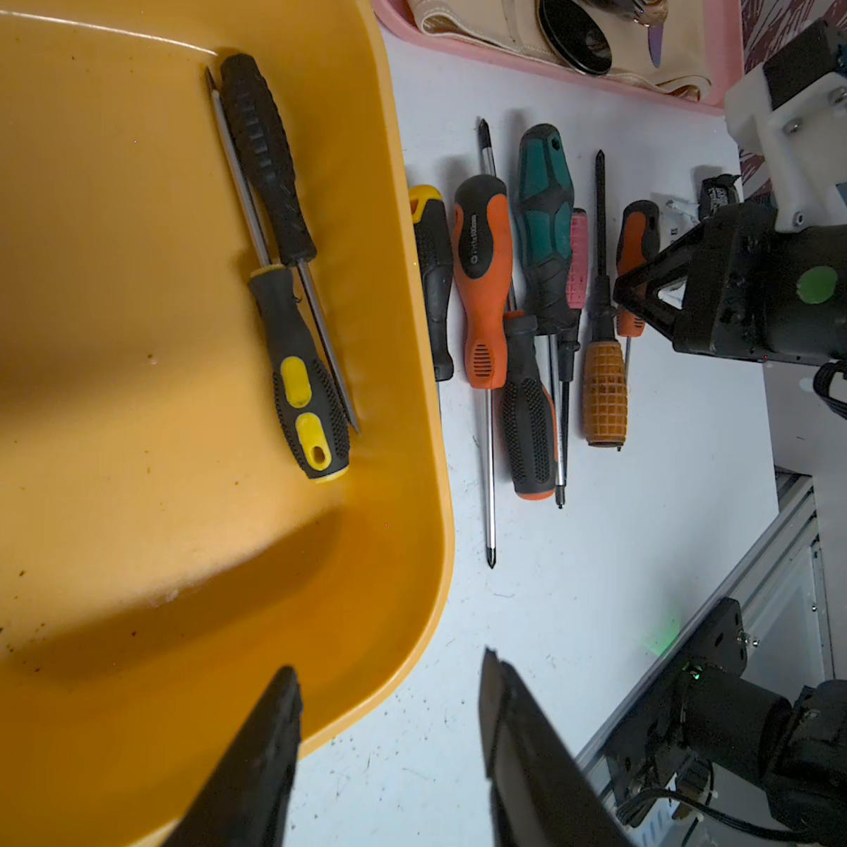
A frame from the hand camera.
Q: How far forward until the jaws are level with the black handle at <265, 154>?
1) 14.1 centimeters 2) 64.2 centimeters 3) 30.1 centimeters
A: 1)
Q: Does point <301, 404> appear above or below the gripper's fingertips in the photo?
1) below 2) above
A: 2)
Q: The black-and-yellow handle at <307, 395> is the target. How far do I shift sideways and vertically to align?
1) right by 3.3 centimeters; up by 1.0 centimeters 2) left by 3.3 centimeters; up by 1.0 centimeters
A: 2)
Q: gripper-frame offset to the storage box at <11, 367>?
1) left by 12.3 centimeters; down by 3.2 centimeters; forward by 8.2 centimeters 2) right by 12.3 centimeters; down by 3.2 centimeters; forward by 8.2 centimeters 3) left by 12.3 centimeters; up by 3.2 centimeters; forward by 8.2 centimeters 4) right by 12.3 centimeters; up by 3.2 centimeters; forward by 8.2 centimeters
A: 3)
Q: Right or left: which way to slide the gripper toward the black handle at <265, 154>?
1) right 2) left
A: 2)
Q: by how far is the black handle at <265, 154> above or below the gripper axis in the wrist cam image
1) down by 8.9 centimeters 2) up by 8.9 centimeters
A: 2)
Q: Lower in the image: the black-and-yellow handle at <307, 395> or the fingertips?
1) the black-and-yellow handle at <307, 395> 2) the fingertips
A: 2)
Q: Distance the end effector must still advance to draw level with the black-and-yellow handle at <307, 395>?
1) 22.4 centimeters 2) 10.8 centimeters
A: 2)
